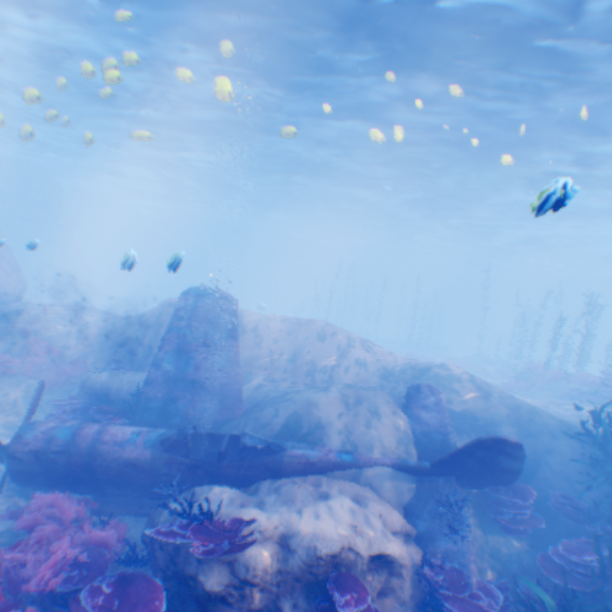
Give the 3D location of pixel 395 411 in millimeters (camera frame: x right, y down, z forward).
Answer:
(2154, 2544, 10683)

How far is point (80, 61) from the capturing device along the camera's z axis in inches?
887

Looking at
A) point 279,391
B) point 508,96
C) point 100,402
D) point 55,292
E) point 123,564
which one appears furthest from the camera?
point 55,292

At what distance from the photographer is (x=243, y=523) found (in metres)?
6.76

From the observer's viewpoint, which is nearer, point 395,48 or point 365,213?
point 395,48

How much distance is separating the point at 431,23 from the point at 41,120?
28.5m

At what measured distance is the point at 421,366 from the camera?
14.6 metres

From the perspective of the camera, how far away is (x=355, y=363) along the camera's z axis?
49.8 feet

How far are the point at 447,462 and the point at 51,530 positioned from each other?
24.6 feet

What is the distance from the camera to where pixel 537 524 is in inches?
366

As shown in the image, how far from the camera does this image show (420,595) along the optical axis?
736 centimetres

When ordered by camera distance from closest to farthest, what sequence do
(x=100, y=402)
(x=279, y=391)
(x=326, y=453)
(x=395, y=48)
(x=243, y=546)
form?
(x=243, y=546) → (x=326, y=453) → (x=279, y=391) → (x=100, y=402) → (x=395, y=48)

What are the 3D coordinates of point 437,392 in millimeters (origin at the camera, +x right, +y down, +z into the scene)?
(3353, 2228, 11349)

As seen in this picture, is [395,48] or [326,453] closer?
[326,453]

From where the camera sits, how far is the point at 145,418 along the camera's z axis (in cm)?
1139

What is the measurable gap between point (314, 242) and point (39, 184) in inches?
1669

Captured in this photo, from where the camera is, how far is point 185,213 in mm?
70368

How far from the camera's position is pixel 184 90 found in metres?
23.7

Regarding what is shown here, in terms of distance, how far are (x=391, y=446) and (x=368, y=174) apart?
2591 cm

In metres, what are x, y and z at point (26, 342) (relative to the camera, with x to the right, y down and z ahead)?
(-9.62, 1.36, 16.65)

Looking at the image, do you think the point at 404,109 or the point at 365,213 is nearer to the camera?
the point at 404,109

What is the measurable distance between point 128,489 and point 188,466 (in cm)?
145

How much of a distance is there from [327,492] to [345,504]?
3.01 feet
